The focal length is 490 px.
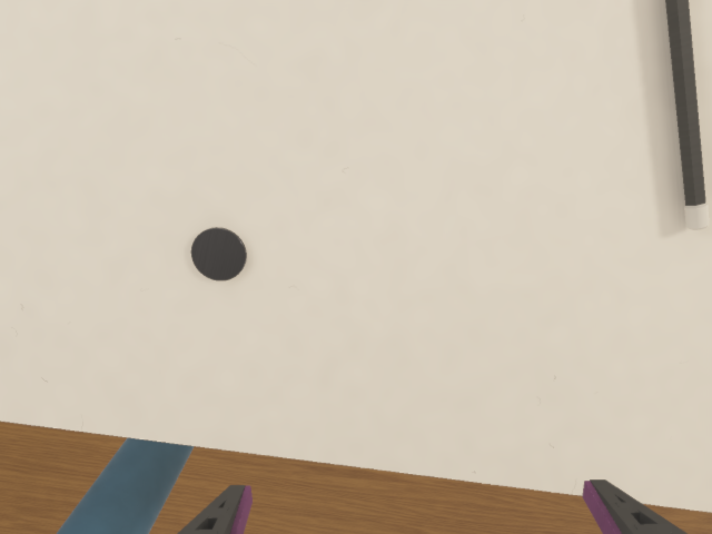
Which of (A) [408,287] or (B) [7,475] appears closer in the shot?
(A) [408,287]

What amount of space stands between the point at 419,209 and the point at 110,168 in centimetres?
12.4

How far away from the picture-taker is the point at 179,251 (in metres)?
0.20

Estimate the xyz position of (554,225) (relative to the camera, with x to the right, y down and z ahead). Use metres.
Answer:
(0.080, -0.017, 0.196)

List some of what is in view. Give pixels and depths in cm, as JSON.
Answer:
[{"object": "pencil", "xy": [686, 112], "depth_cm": 17.5}, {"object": "coin", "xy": [218, 254], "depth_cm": 20.0}]

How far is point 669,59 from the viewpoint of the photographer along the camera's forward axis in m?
0.18

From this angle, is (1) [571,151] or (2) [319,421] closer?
(1) [571,151]

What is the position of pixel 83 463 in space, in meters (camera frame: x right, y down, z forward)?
(-0.761, 0.549, 1.363)

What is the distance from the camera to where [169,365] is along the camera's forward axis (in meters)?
0.22

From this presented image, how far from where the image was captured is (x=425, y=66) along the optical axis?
0.588 ft

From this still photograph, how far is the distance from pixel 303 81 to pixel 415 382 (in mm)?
134

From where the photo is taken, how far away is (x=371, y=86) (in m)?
0.18

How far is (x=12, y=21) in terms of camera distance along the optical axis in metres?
0.18

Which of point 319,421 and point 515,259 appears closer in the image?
point 515,259

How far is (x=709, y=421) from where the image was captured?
221 mm

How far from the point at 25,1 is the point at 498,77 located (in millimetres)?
174

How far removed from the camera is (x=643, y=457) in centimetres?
22.7

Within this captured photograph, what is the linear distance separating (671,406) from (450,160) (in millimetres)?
151
